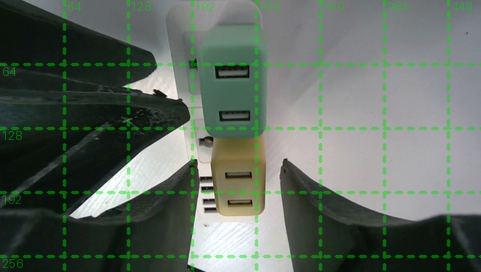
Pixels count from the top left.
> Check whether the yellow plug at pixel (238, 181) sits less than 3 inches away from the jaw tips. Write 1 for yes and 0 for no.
1
